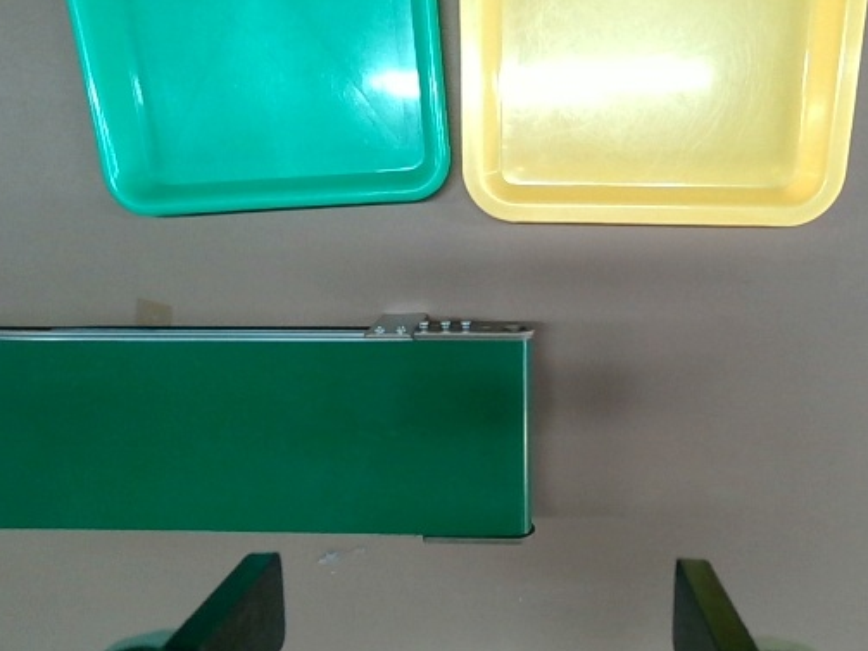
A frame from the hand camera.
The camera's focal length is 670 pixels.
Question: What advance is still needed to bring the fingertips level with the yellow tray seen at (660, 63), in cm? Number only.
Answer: 33

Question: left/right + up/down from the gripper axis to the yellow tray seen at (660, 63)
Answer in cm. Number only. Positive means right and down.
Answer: 11, -21

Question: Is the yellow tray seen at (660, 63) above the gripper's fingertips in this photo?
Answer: yes

